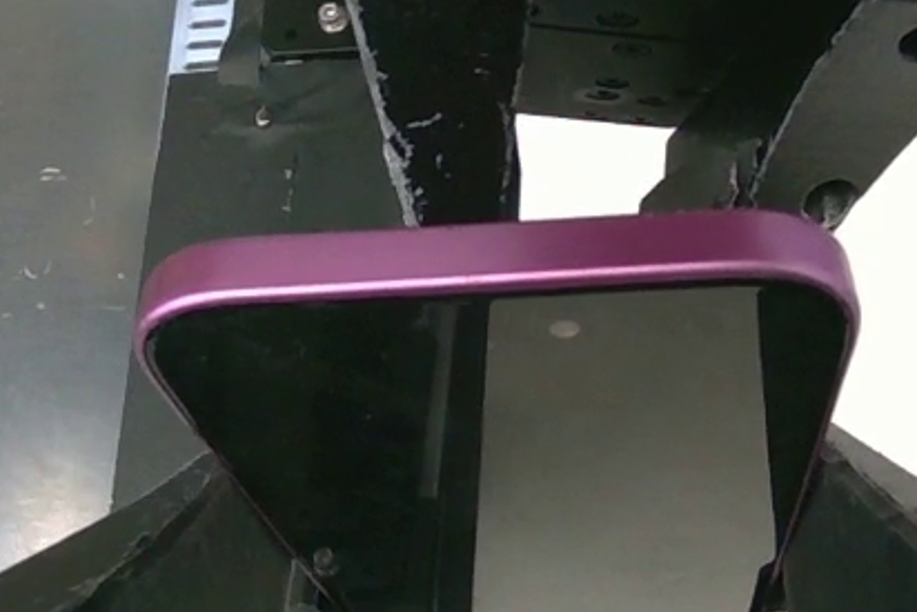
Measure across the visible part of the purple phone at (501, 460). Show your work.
Real span ≈ 6.7 cm
Edges: (233, 476), (818, 443)
Span in pixels = √((818 - 233)² + (476 - 443)²) = 586 px
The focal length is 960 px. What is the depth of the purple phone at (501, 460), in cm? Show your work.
Depth = focal length × real span / span in pixels = 960 × 6.7 / 586 = 11.0 cm
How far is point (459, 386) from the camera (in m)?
0.10
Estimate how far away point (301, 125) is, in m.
0.42
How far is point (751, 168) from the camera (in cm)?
13.8
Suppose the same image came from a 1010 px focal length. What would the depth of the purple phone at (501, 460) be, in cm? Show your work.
Depth = focal length × real span / span in pixels = 1010 × 6.7 / 586 = 11.5 cm
